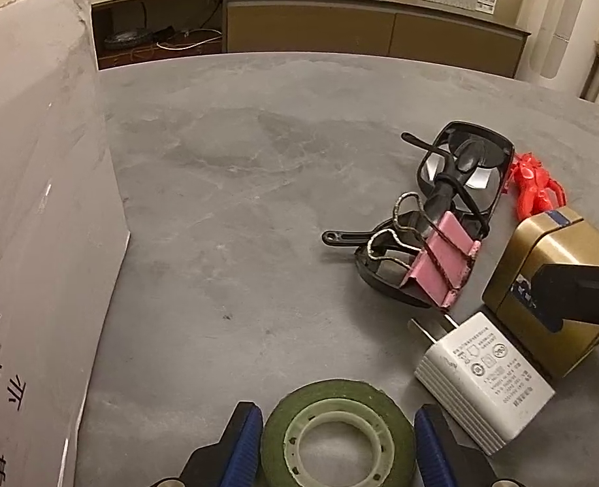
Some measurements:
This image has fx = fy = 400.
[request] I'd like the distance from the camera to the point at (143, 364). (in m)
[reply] 0.14
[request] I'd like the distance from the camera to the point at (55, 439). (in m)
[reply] 0.09
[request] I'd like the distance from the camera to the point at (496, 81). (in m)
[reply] 0.44
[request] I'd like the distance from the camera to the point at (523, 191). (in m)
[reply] 0.22
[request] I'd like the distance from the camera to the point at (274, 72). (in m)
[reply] 0.36
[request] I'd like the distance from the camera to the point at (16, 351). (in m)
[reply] 0.08
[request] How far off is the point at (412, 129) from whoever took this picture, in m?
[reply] 0.29
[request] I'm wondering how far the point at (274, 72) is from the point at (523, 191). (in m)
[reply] 0.25
